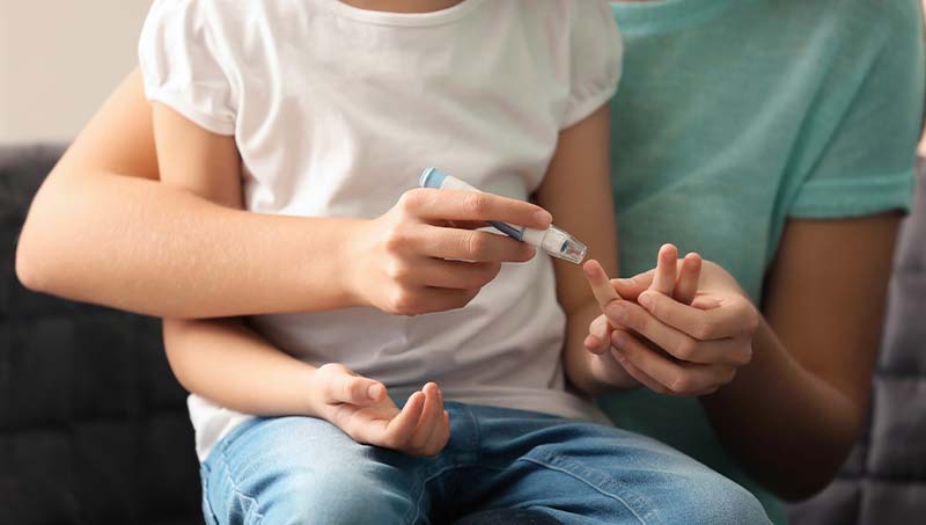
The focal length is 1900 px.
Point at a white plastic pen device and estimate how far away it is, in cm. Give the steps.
Location: (519, 233)
Opposite edges: (421, 173), (582, 259)
Span in pixels = √((582 - 421)² + (259 - 173)²) = 183 px
True span ≈ 10.5 cm
Distance from the camera = focal length × true span / span in pixels = 1900 × 10.5 / 183 = 109.0 cm
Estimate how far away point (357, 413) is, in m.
1.11
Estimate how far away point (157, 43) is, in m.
1.22
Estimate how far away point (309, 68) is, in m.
1.23
